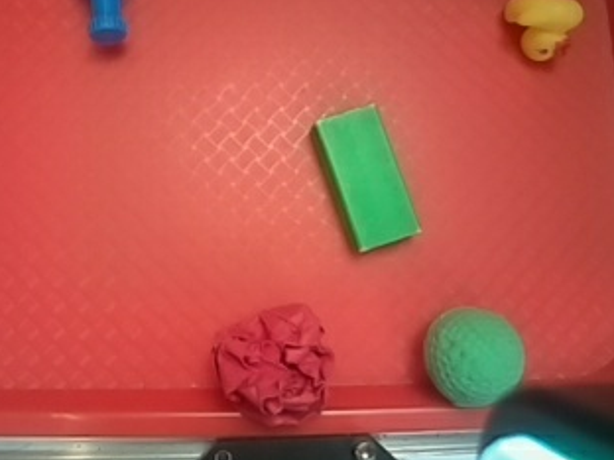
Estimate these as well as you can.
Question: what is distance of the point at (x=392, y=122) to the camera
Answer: It's 12 inches away.

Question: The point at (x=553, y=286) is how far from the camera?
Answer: 12 inches.

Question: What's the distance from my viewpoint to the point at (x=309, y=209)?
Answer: It's roughly 12 inches from the lens.

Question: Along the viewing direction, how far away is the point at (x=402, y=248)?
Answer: Roughly 12 inches.

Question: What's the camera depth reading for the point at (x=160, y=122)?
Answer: Estimated at 12 inches.

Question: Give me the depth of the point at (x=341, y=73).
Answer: Looks like 12 inches.

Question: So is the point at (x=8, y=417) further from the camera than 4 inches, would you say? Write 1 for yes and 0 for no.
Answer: 1

